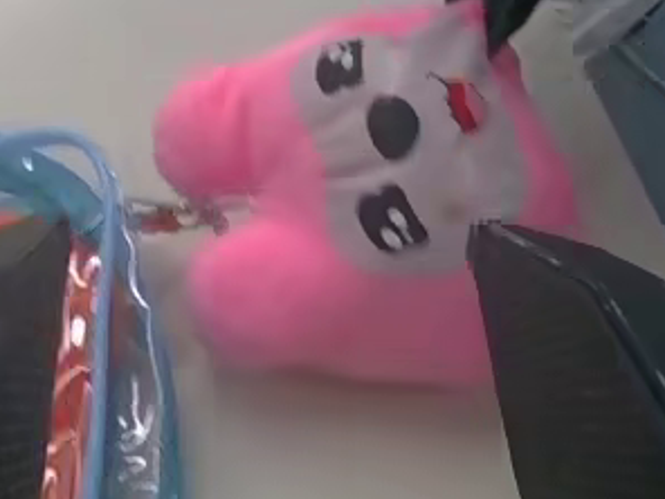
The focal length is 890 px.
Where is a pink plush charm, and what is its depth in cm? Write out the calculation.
Pixel: (371, 138)
Opposite edges: (201, 250), (559, 163)
Apparent size = sqrt((559 - 201)^2 + (250 - 163)^2) = 368 px
Physical size: about 8.8 cm
Depth = focal length * physical size / apparent size = 890 * 8.8 / 368 = 21.3 cm
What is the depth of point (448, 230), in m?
0.20
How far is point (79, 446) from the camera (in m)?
0.19
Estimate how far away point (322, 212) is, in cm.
21.3
